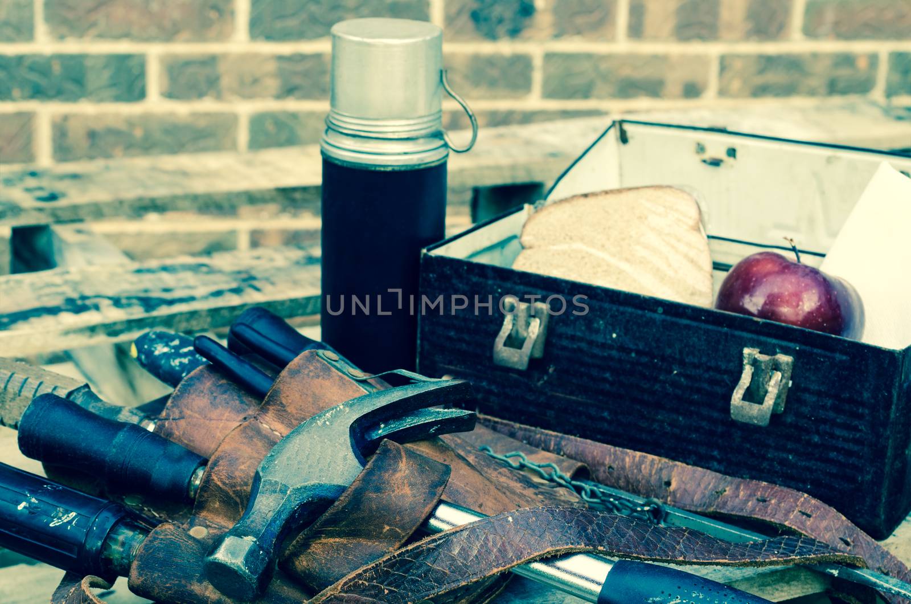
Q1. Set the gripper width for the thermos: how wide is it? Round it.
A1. 8 cm

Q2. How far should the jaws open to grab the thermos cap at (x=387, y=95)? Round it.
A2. 8 cm

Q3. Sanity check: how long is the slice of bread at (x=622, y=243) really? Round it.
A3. 12 cm

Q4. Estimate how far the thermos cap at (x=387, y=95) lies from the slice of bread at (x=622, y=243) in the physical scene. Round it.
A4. 19 cm

